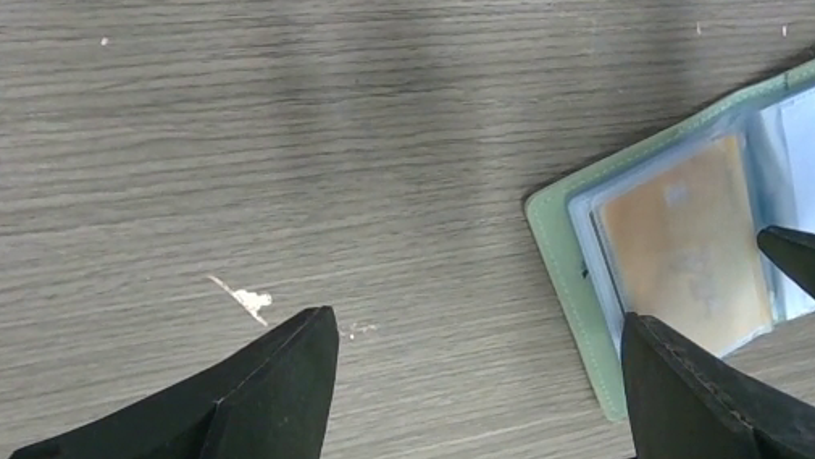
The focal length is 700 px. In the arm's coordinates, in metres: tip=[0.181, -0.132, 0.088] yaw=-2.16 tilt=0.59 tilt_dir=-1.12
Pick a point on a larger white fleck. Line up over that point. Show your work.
Larger white fleck: pixel (241, 298)
Spot straight below the gripper: (395, 211)
Error right in the image ≈ -0.049 m
Error up in the image ≈ -0.023 m
Image right, in the arm's axes = (cos(yaw), sin(yaw)) = (cos(-2.16), sin(-2.16)) = (-0.556, -0.831)
Image up, in the arm's axes = (-sin(yaw), cos(yaw)) = (0.831, -0.556)
Move = error right × image right + error up × image up = -0.049 × (-0.556, -0.831) + (-0.023) × (0.831, -0.556) = (0.008, 0.054) m
Target = tip + move = (0.181, -0.132) + (0.008, 0.054) = (0.189, -0.078) m
Distance to move = √(0.008² + 0.054²) = 0.055 m
Already lined up (within 0.02 m)? 0.055 ≥ 0.02, so no
